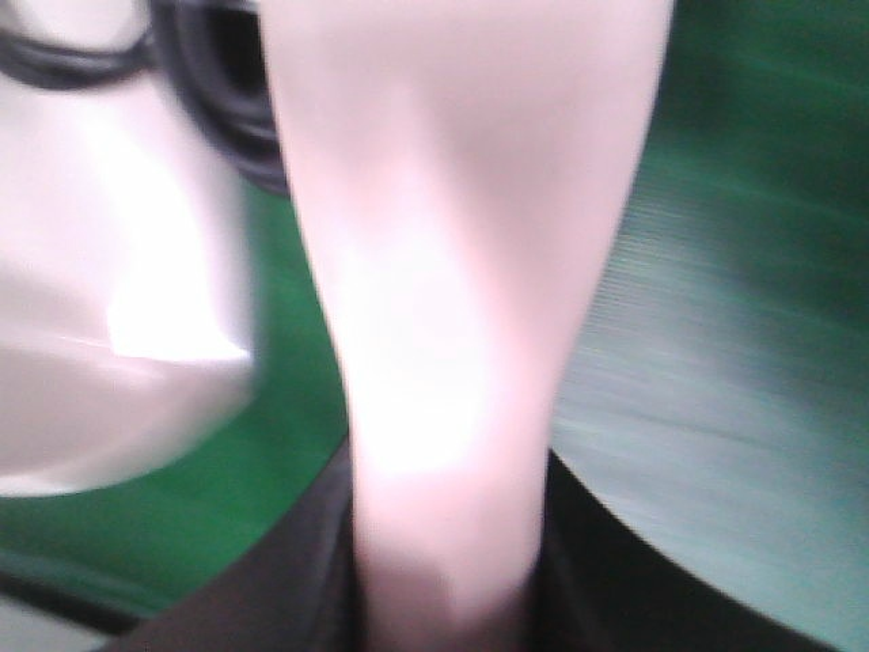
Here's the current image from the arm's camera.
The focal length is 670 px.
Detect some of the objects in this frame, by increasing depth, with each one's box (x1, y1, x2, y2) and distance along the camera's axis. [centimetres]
1. black cable: [148, 0, 288, 196], 12.3 cm
2. black cable: [0, 27, 151, 91], 18.7 cm

